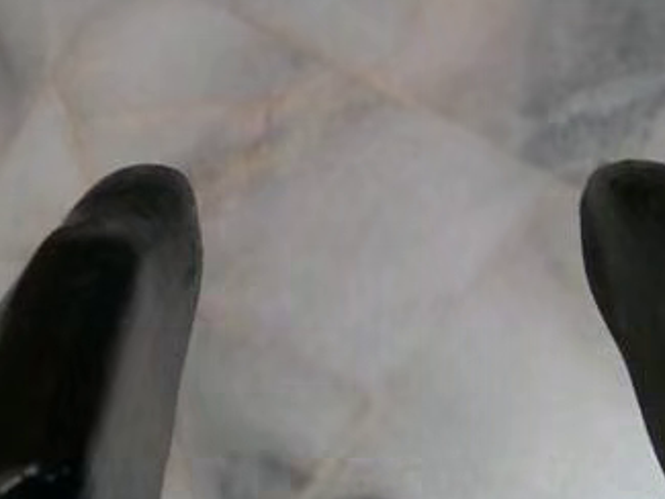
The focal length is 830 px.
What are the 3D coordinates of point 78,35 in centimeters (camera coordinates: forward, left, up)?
(72.7, 23.2, 19.4)

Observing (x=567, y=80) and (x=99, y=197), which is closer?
(x=99, y=197)

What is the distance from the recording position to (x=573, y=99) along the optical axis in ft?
2.248

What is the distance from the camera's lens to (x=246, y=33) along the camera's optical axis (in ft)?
2.325

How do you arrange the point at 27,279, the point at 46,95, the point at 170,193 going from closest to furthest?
the point at 27,279
the point at 170,193
the point at 46,95

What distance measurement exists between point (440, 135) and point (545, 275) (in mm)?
139

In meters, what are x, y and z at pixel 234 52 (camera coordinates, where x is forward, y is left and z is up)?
(0.707, 0.086, 0.172)

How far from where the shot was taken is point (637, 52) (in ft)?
2.260

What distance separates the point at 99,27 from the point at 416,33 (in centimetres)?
28.6

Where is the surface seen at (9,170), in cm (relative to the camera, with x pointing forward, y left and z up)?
(71.6, 28.7, 6.9)

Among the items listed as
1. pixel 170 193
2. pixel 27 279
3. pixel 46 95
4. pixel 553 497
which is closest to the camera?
pixel 27 279

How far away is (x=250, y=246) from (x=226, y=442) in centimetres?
15.4

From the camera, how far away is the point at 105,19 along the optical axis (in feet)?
2.381

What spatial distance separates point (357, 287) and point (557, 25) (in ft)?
0.922

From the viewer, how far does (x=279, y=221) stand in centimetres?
68.2

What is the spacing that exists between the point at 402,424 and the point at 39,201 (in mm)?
355

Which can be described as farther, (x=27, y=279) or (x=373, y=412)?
(x=373, y=412)

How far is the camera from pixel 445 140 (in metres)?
0.685

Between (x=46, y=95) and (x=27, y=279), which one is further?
(x=46, y=95)

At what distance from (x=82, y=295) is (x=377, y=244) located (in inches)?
24.11

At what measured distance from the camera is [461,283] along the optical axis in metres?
0.668

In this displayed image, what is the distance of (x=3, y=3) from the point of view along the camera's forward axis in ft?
2.446

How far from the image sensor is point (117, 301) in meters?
0.066
